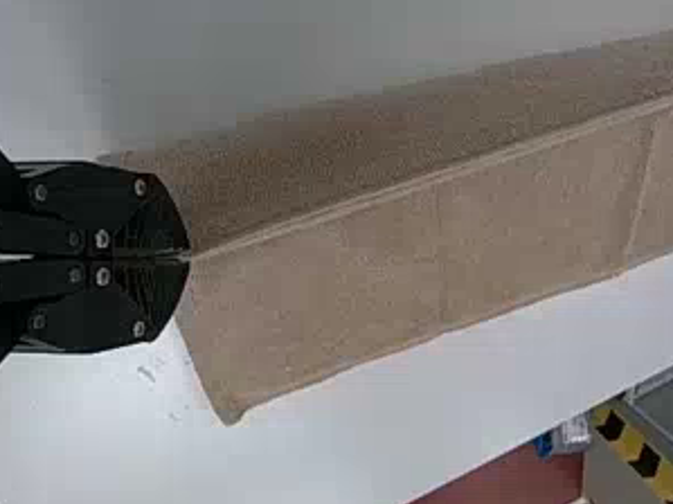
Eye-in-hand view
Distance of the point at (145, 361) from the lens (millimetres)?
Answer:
340
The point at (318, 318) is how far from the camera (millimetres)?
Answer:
350
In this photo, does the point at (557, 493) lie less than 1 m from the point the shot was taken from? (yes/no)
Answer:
no
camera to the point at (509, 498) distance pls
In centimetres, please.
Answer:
238.0
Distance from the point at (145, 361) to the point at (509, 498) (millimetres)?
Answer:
2544
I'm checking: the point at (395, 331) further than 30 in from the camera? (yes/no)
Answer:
no
